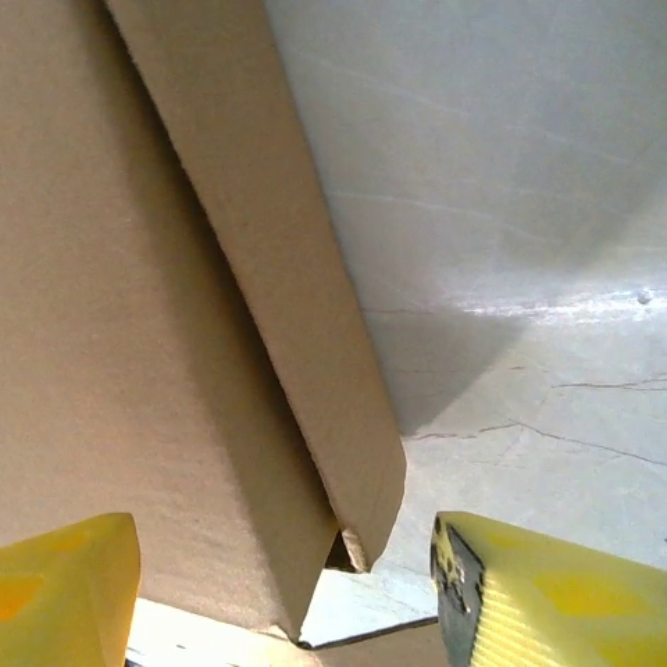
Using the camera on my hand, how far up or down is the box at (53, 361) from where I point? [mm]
18 mm up
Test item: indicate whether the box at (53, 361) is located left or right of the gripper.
left
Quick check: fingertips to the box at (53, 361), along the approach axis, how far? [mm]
31 mm
